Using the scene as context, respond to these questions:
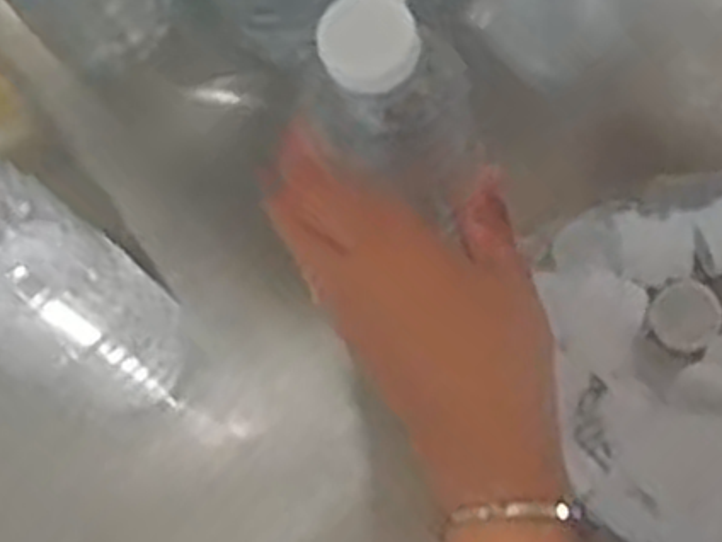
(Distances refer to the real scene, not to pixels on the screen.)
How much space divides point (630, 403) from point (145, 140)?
26.9 cm

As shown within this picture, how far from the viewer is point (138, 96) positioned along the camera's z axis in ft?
2.114

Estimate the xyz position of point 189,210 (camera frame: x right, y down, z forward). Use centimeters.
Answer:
(-7.9, -2.9, 63.5)

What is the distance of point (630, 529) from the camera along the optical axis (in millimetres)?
523

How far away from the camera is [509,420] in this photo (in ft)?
1.436

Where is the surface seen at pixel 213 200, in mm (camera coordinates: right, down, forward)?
(-69, -34, 638)

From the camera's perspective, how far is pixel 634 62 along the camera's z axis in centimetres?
59.3

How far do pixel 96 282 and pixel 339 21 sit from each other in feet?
0.551

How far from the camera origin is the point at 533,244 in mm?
571

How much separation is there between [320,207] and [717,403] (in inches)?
7.57

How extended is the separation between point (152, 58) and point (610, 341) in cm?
26.8

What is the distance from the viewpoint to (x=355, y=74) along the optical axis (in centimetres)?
40.3

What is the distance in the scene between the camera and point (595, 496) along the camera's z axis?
20.75 inches

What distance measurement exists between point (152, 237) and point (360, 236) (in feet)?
0.636

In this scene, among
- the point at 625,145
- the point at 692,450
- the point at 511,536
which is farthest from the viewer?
the point at 625,145

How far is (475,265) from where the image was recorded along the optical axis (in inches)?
18.07

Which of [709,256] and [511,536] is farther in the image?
[709,256]

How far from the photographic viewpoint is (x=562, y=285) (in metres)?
0.555

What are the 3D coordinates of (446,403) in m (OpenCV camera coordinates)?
(0.030, 0.046, 0.446)

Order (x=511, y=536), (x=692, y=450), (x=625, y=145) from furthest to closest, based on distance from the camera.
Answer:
(x=625, y=145) → (x=692, y=450) → (x=511, y=536)

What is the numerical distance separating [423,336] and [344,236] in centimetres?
4.5

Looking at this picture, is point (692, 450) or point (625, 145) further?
point (625, 145)

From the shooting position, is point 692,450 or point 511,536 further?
point 692,450
